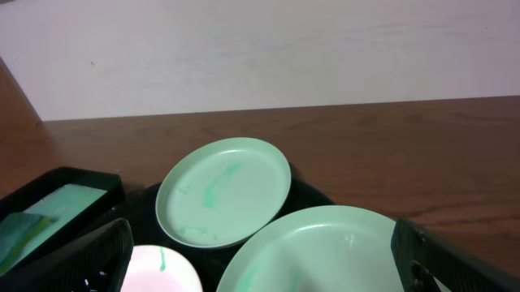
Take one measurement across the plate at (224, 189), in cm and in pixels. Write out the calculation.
True span ≈ 18.1 cm
Opposite edges: (166, 233), (280, 151)
Span in the image = √((280 − 166)² + (233 − 151)²) = 140 px
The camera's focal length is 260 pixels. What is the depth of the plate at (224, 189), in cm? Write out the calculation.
Depth = focal length × true span ÷ span in the image = 260 × 18.1 ÷ 140 = 33.6 cm
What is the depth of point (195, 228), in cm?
32.8
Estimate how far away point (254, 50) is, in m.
0.582
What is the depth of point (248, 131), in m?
0.551
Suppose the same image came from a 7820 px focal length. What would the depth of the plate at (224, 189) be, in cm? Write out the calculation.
Depth = focal length × true span ÷ span in the image = 7820 × 18.1 ÷ 140 = 1011.0 cm
